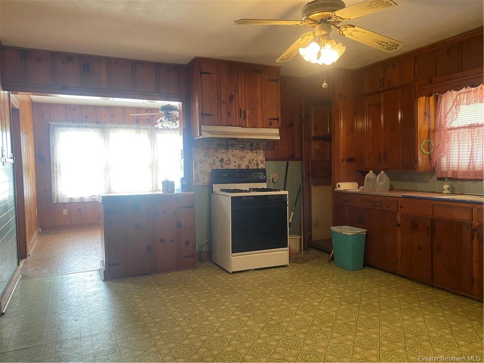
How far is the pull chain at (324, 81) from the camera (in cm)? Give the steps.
Edge pixels: (325, 65), (324, 89)
Actual size ≈ 16.8 cm
Apparent size = sqrt((325 - 324)^2 + (89 - 65)^2) = 24 px
Focal length ≈ 360 px
Distance = focal length * actual size / apparent size = 360 * 16.8 / 24 = 252.0 cm
